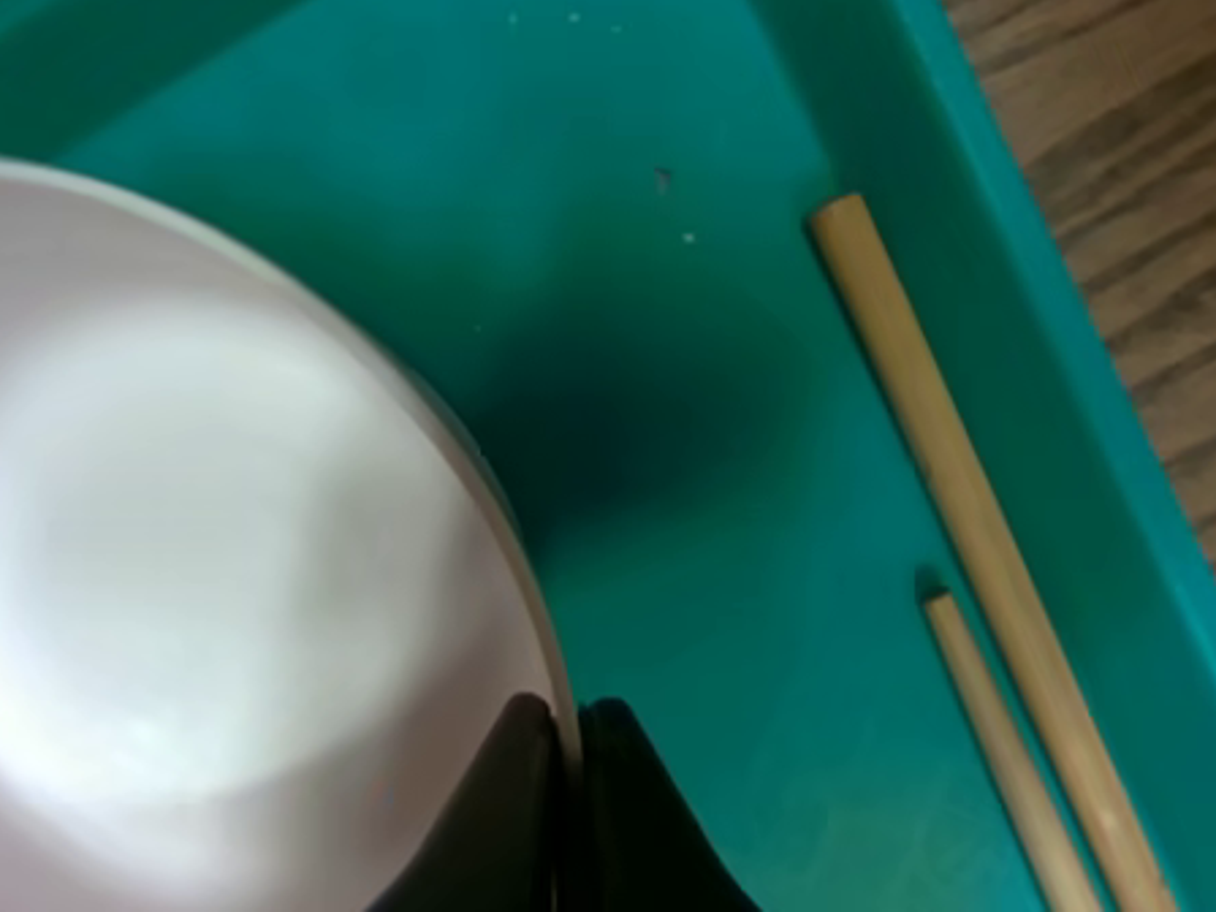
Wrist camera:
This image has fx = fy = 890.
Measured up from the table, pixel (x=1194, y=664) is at 1.5 centimetres.
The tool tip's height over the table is 3.8 centimetres.
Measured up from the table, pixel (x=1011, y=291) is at 1.6 centimetres.
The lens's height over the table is 12.7 centimetres.
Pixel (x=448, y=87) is 0.0 centimetres above the table.
